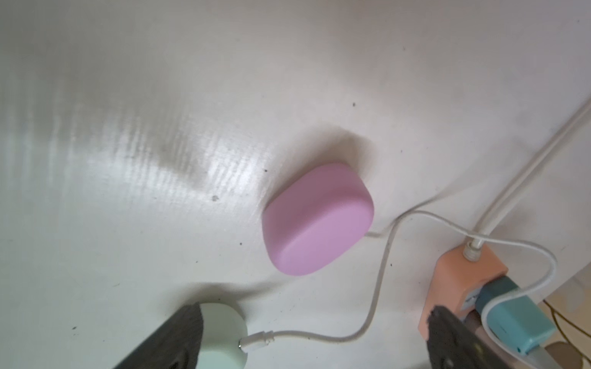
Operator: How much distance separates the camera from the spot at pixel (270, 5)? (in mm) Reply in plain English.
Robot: From the lens, the spot at pixel (270, 5) is about 86 mm away.
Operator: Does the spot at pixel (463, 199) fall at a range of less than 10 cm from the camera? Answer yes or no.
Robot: no
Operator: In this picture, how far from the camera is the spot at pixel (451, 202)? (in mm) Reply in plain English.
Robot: The spot at pixel (451, 202) is at a depth of 183 mm.
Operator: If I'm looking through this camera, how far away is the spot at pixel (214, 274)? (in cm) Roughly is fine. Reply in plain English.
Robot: The range from the camera to the spot at pixel (214, 274) is 16 cm.
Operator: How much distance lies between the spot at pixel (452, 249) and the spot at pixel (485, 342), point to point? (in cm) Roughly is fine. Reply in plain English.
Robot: The vector from the spot at pixel (452, 249) to the spot at pixel (485, 342) has a length of 9 cm.
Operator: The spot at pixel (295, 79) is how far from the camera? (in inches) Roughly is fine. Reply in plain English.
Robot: The camera sees the spot at pixel (295, 79) at a depth of 4 in.
